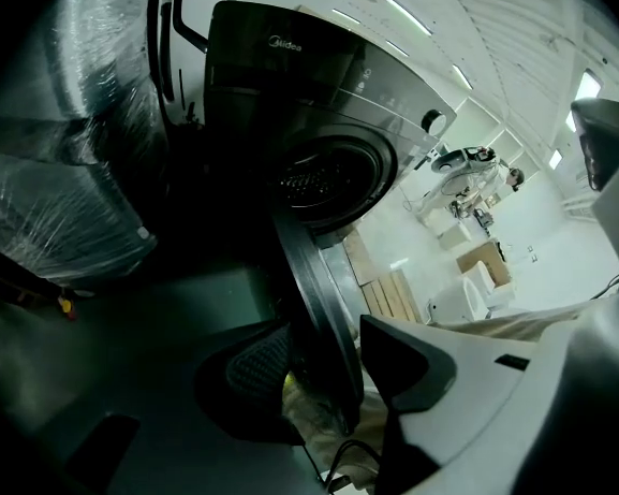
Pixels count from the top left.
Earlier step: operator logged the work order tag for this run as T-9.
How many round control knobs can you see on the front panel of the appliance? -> There is one round knob.
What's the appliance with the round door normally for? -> Washing clothes
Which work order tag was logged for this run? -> T-9
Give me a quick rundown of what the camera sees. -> A dark Midea front-loading washer sits at the top centre with its door swung open towards the camera, and black gripper fingers reach in from the bottom. Something wrapped in clear plastic film is on the left. On the right is a bright white room with ceiling lights, another robot-like machine and some boxes, all tilted sideways.
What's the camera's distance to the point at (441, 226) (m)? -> 2.2 m.
